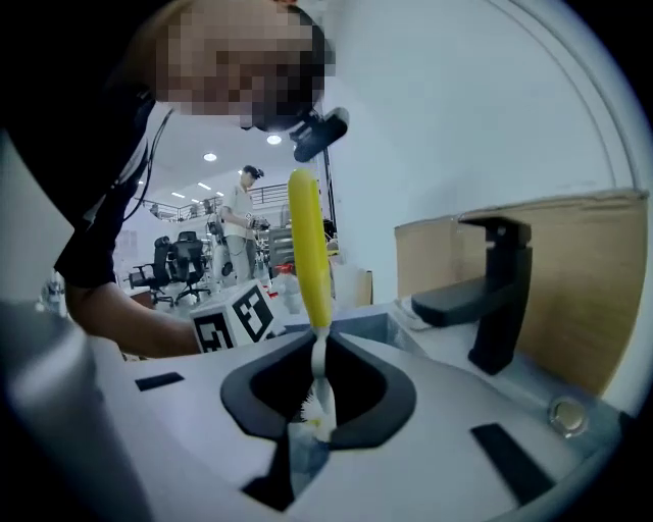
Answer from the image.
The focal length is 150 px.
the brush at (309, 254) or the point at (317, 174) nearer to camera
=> The brush at (309, 254)
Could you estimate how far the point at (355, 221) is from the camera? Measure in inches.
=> 47.9 inches
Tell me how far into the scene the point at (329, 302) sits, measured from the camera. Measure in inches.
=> 3.9 inches
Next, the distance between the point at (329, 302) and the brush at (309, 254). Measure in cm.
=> 3.5 centimetres
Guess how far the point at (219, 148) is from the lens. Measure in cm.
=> 461.9 centimetres
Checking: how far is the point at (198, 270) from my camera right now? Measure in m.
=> 2.253 metres
